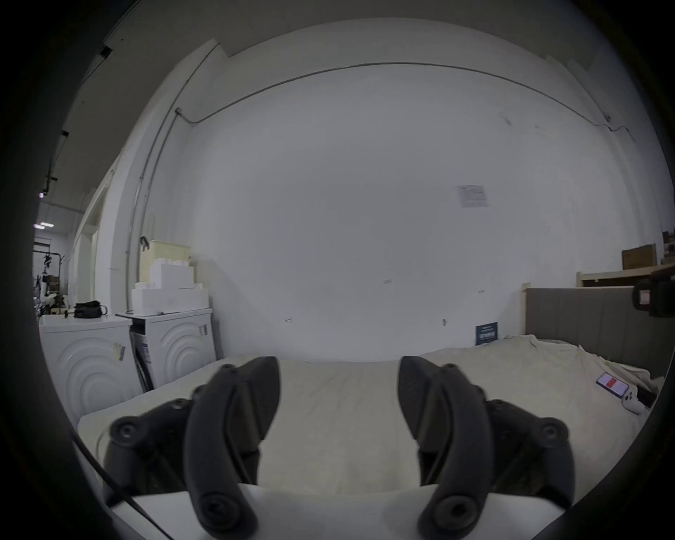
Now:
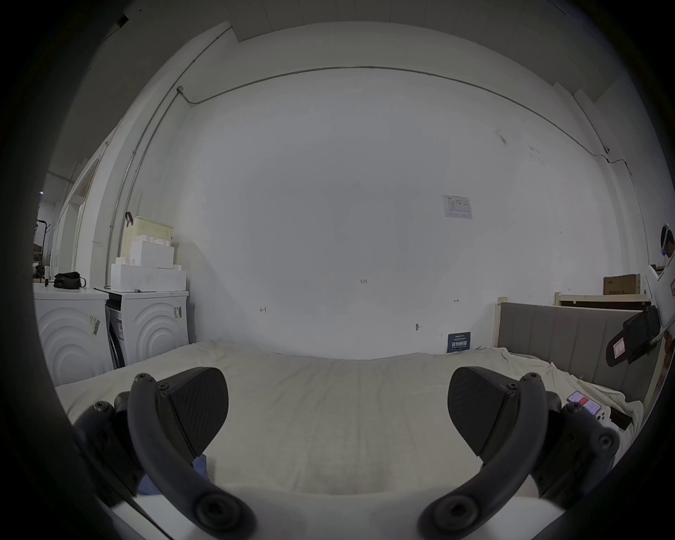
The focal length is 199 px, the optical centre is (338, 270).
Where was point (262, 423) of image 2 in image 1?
[300, 434]
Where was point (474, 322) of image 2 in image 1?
[500, 311]
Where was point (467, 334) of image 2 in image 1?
[494, 325]
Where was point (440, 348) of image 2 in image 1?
[469, 341]
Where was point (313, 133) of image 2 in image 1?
[318, 138]
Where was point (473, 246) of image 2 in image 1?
[491, 235]
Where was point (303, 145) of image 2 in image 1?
[309, 151]
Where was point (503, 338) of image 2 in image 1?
[531, 325]
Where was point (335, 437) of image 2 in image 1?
[374, 442]
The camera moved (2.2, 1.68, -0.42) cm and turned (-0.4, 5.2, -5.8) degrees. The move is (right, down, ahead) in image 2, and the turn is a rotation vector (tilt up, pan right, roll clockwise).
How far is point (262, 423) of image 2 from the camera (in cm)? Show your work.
Match in image 1: (300, 434)
Lens distortion: too large to triangulate
Depth by eye ≈ 45.0 cm
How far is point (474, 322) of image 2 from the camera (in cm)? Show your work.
Match in image 1: (500, 311)
Lens distortion: too large to triangulate
Depth by eye ≈ 109.6 cm
